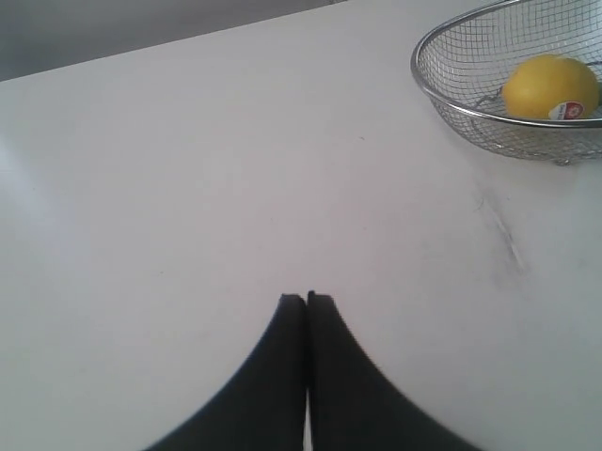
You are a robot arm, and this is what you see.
Which object, the point at (376, 272) or the point at (517, 347), has more distance to the camera?
=> the point at (376, 272)
Which object, the point at (334, 96) or the point at (522, 320), has more distance to the camera?
=> the point at (334, 96)
Which object, the point at (222, 206) or the point at (93, 326), has more distance to the camera?
=> the point at (222, 206)
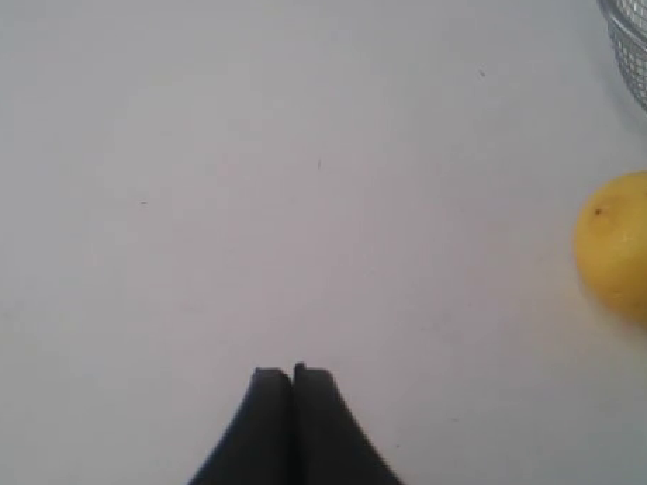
Which object, the point at (173, 38) or the point at (453, 363), has more distance to the camera?
=> the point at (173, 38)
Which object, the point at (457, 85) or the point at (65, 156), has more distance to the camera?
=> the point at (457, 85)
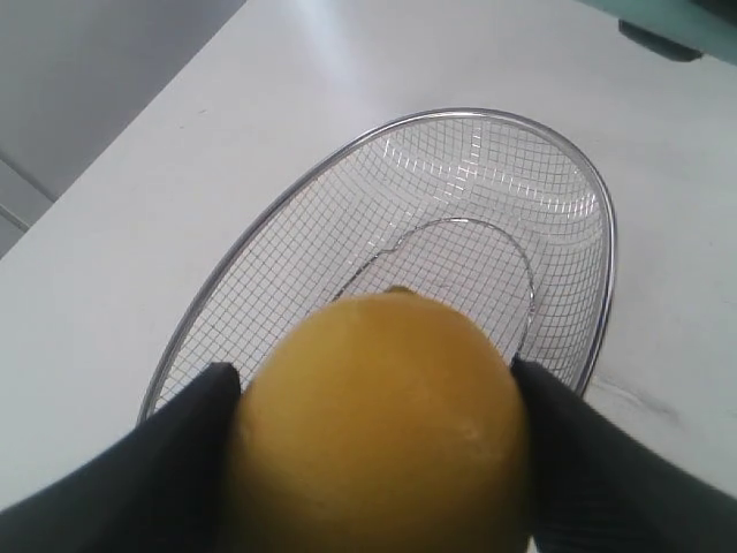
Which object, the point at (192, 46) or the point at (276, 209), has more distance to the camera?
=> the point at (192, 46)
Which object, the point at (637, 186) or the point at (446, 398), has more distance to the camera?
=> the point at (637, 186)
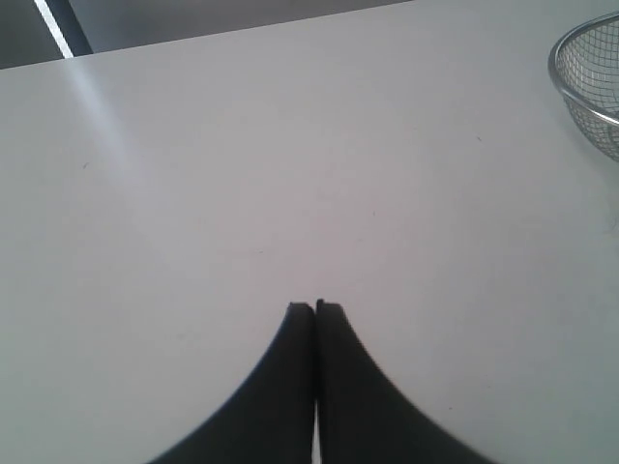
Which object, the point at (504, 278) or the point at (199, 205), has more distance to the camera?
=> the point at (199, 205)
Which object, the point at (18, 159) or the point at (376, 197), has more distance to the camera?
=> the point at (18, 159)
